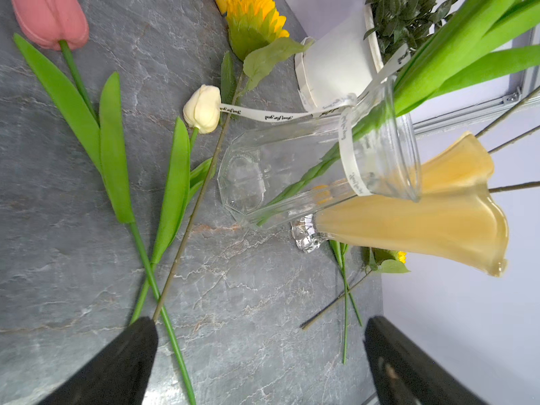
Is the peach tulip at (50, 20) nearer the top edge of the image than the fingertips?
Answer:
yes
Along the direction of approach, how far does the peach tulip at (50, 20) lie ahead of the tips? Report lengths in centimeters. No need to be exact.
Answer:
11
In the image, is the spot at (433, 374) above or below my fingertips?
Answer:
below
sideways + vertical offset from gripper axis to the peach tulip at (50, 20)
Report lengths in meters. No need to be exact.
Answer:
left by 0.13, then up by 0.12
